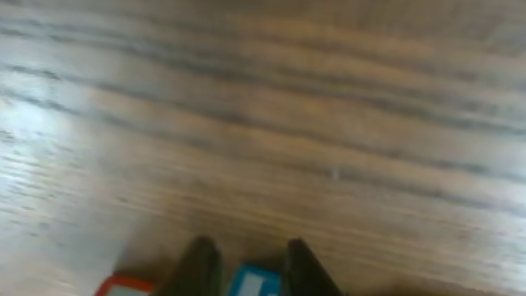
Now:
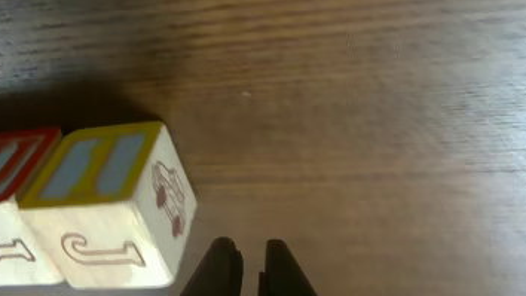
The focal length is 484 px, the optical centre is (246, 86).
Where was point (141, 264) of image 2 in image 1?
out of view
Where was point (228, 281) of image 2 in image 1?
on the gripper
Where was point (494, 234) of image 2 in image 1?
out of view
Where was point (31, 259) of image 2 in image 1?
out of view
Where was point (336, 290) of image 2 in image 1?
out of view
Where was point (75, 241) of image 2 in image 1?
out of view
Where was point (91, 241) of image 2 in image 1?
out of view
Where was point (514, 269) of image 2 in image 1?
out of view
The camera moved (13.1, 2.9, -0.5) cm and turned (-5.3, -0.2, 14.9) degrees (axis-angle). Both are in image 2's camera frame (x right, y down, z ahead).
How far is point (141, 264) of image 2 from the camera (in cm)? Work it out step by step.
In image 1: out of view, so can't triangulate
Estimated depth ≈ 11.7 cm
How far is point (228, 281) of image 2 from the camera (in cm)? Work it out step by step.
In image 1: it moves with the camera, so can't triangulate
Estimated depth ≈ 7.5 cm
